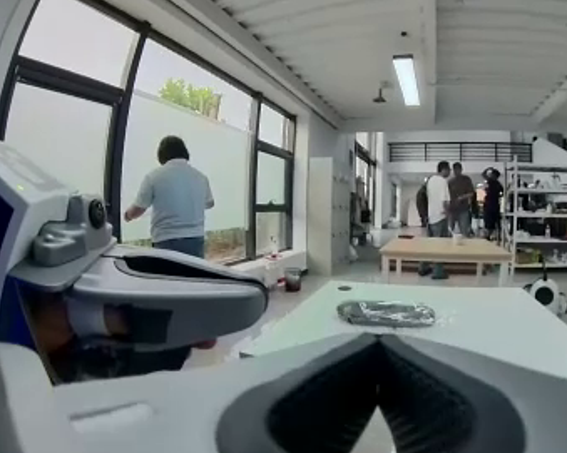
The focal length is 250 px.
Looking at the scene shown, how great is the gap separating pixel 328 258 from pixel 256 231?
112.8cm

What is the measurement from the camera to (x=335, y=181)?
146.25 inches

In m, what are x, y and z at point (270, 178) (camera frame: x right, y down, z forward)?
(-0.199, -0.672, 3.610)

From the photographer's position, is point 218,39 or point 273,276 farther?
point 273,276

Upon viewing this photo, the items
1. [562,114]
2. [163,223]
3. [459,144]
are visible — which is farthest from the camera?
[459,144]

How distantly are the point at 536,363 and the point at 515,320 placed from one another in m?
0.231

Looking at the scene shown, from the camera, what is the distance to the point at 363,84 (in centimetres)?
309.4

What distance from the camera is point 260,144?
333.0 cm

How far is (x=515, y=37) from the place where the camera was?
1288 millimetres

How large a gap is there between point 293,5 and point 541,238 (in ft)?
14.550

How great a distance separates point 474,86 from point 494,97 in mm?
560

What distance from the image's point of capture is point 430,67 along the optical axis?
2.084 metres

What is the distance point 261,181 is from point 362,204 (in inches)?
91.13

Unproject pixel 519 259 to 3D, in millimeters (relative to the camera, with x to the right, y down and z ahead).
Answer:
(3534, 601, 2715)

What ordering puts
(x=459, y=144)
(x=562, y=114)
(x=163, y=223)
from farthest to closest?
1. (x=459, y=144)
2. (x=562, y=114)
3. (x=163, y=223)

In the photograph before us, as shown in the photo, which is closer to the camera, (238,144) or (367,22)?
(367,22)

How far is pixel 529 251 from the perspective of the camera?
2.643 metres

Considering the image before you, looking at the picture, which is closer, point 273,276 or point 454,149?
point 273,276

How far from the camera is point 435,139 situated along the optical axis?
4.415 m

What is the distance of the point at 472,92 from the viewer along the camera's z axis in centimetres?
256.0

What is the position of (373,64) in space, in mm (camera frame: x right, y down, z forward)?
(947, -1954, 2529)

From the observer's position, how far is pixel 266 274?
298.2cm

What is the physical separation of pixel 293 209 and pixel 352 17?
273.8 centimetres
